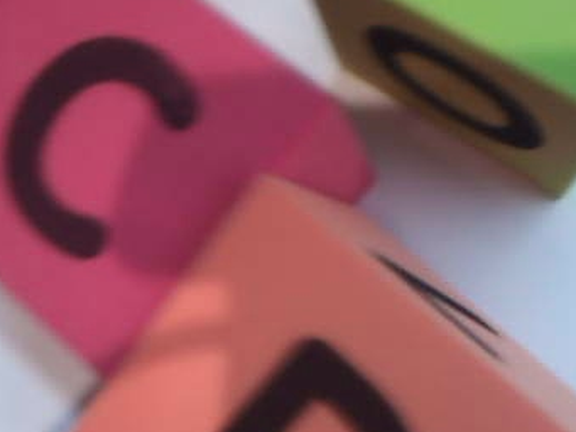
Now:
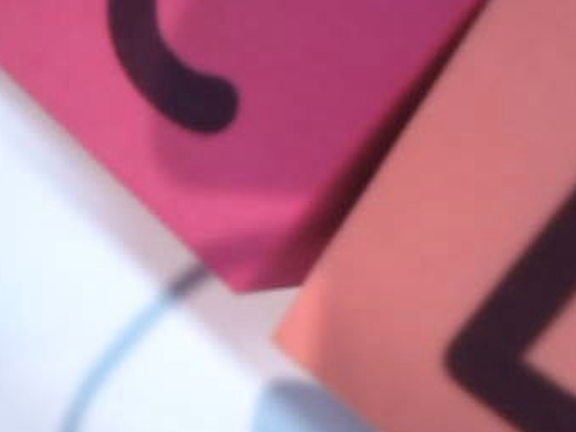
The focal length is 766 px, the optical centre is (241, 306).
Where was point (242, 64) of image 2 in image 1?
[110, 208]
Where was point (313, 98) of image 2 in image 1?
[164, 236]
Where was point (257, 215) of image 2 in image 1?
[122, 323]
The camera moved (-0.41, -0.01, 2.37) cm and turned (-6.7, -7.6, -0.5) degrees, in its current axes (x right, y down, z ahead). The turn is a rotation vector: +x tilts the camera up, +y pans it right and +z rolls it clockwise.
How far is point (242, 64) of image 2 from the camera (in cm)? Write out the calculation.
Same point in image 1: (110, 208)
Lens distortion: small
With the camera's turn undone = (110, 208) rotated by (6.7, 7.6, 0.5) degrees = (212, 116)
Parallax in y = 116 - 64 = 52 px
Pixels from centre = 116 - 306 = -190 px
Depth = (focal length · move down - pixels from centre · move ahead) / parallax = (766 · (-0.01) - (-190) · 2.37) / 52 = (-7.66 - (-450.3)) / 52 = 442.64 / 52 = 8.5 cm
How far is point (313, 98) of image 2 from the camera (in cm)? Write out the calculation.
Same point in image 1: (164, 236)
Lens distortion: small
With the camera's turn undone = (164, 236) rotated by (6.7, 7.6, 0.5) degrees = (267, 144)
Parallax in x = 267 - 313 = -46 px
Pixels from centre = 267 - 241 = 26 px
Depth = (focal length · move right - pixels from centre · move ahead) / parallax = (766 · (-0.41) - 26 · 2.37) / (-46) = (-314.06 - 61.62) / (-46) = -375.68 / (-46) = 8.2 cm
